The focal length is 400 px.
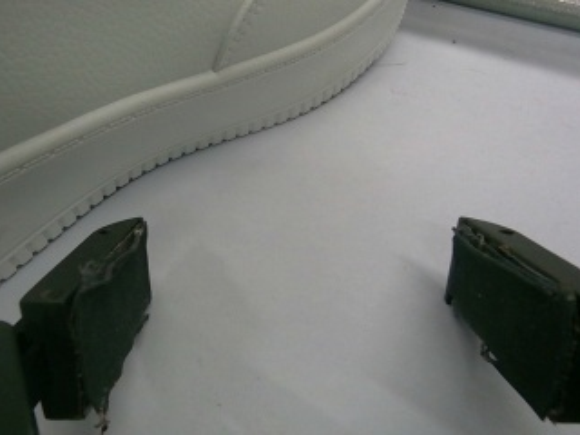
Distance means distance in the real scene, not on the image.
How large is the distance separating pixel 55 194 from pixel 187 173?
1.62 inches

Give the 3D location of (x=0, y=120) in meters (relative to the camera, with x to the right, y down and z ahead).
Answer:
(-0.061, -0.021, 0.079)

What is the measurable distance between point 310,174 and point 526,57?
0.126 meters

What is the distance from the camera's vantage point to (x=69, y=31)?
0.266 feet

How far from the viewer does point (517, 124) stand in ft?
0.502

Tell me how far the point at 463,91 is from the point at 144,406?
0.160 metres

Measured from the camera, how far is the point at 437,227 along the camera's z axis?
0.121 meters

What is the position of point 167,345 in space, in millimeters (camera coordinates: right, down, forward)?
(-30, 31, 94)

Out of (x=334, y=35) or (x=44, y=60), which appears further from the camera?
(x=334, y=35)

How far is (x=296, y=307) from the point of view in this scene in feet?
0.337

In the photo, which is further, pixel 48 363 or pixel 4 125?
pixel 4 125

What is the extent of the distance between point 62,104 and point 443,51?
163 mm

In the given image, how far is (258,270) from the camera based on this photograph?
0.356 feet

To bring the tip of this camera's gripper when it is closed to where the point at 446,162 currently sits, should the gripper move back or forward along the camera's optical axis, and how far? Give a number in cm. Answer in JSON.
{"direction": "forward", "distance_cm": 2.6}

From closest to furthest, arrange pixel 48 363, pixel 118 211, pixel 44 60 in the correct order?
pixel 48 363
pixel 44 60
pixel 118 211

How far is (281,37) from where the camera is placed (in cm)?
12.2

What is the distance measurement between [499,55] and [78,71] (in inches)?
6.97

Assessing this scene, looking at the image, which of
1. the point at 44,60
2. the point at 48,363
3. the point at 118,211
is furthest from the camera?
the point at 118,211

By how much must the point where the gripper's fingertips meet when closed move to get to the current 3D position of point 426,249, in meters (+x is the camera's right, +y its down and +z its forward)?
(0.038, 0.003, 0.003)

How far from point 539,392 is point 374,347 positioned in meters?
0.037

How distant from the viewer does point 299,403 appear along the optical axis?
0.088 metres

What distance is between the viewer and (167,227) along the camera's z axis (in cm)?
11.6

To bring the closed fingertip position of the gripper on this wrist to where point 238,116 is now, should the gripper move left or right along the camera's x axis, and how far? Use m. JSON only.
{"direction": "left", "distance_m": 0.019}

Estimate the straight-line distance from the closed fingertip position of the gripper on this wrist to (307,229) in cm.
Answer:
0.7

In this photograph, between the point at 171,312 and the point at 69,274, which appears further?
the point at 171,312

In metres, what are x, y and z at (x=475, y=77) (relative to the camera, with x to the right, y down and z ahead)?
(0.079, -0.060, 0.172)

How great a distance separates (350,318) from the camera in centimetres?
10.2
